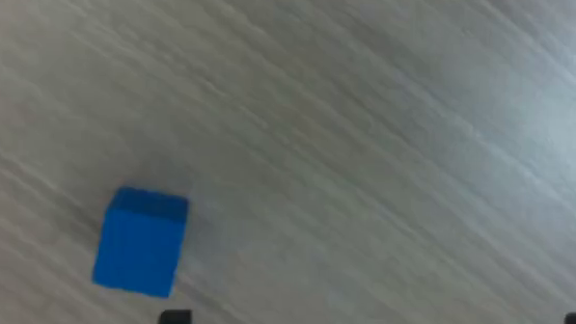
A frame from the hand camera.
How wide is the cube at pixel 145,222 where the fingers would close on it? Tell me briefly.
The cube at pixel 145,222 is roughly 0.025 m across.
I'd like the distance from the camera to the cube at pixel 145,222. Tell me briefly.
The cube at pixel 145,222 is at a depth of 0.197 m.
